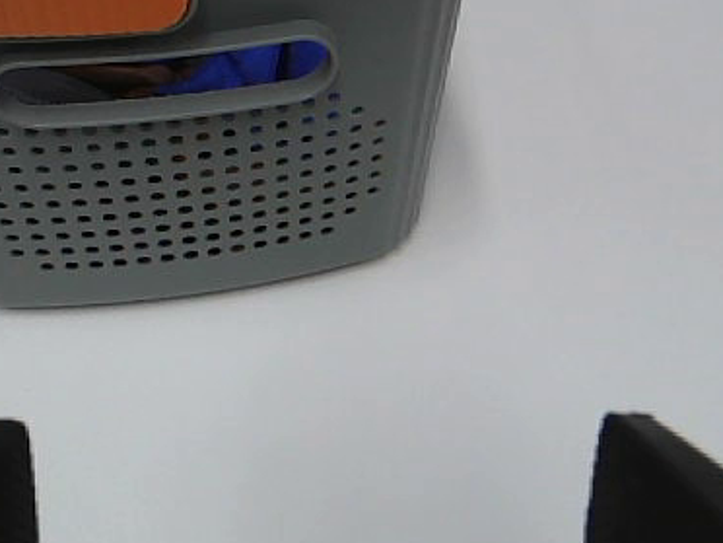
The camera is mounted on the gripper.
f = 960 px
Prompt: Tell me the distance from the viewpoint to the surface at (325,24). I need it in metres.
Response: 0.329

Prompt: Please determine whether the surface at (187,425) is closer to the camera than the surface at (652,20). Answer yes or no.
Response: Yes

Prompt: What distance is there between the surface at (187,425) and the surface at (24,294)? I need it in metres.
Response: 0.096

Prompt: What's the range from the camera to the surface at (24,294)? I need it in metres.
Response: 0.424

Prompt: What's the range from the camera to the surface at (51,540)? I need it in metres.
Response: 0.374

